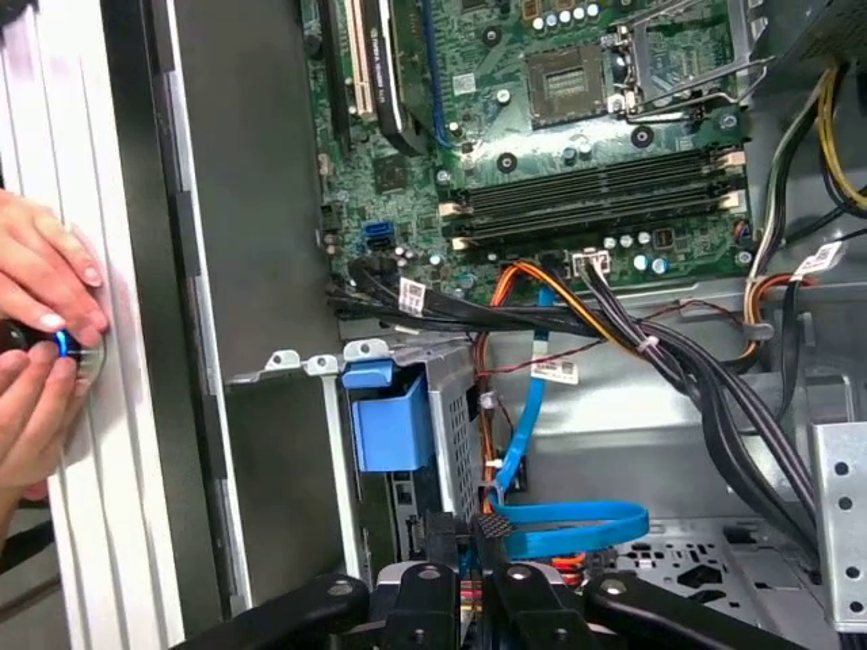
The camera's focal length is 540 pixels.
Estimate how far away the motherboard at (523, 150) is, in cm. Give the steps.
Real size ≈ 24.5 cm
Edges: (319, 150), (743, 150)
Apparent size = 743 − 319 = 424 px
Distance from the camera = focal length × real size ÷ apparent size = 540 × 24.5 ÷ 424 = 31.2 cm
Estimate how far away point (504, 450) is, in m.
0.288
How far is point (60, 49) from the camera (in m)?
0.426
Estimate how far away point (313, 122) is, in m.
0.348
